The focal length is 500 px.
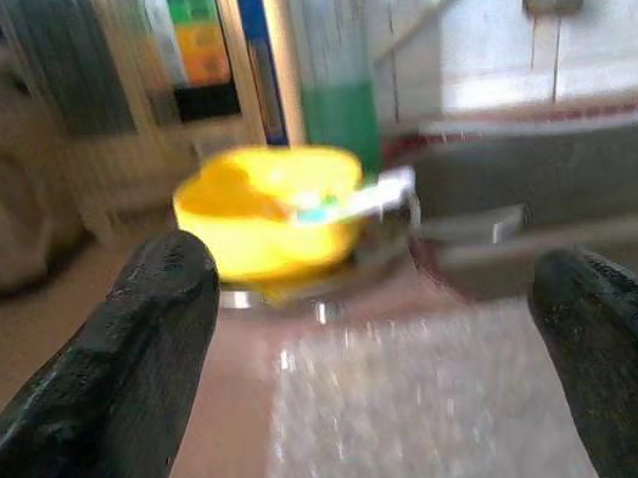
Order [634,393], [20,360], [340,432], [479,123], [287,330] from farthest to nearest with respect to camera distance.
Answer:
[479,123]
[20,360]
[287,330]
[340,432]
[634,393]

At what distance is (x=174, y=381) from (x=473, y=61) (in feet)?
1.859

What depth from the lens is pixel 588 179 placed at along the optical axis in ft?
1.738

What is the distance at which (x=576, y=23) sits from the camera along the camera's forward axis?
543 mm

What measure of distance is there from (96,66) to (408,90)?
0.339m

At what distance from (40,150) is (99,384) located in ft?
1.065

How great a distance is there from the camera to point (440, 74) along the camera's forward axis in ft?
1.848

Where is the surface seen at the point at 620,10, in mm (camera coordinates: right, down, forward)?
(342, -260, 539)

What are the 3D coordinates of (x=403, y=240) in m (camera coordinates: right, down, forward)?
(0.046, 0.001, 0.263)

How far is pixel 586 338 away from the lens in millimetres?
79

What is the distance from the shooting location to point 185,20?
36.8 cm

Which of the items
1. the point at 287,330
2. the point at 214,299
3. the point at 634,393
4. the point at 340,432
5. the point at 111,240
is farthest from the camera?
the point at 111,240

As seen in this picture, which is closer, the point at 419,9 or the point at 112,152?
the point at 112,152

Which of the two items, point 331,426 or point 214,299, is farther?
point 331,426

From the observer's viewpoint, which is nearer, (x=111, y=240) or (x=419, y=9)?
(x=111, y=240)

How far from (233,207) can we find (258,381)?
0.138 m

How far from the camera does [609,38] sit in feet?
1.811

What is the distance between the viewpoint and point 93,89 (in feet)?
1.225

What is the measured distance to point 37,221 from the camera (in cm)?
32.7

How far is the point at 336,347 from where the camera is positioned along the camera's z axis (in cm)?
21.2

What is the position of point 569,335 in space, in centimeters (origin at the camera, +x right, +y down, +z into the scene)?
(4.5, 1.7, 8.5)

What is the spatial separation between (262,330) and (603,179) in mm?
463

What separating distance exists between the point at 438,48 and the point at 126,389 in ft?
1.852
